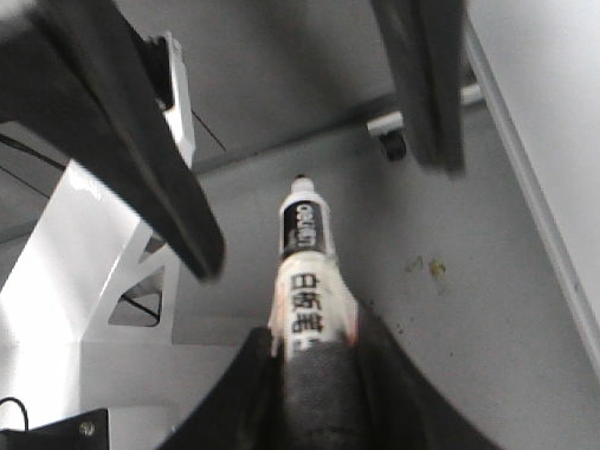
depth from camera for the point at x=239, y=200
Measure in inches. Approximately 54.7 in.
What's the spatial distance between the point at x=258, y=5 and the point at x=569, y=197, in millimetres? Approximately 710 mm.
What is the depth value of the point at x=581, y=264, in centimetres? Approximately 40.4 cm.
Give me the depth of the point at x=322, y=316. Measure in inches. Approximately 4.5 in.
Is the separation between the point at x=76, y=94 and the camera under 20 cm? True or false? True.
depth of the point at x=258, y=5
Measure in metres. Approximately 0.973 m.
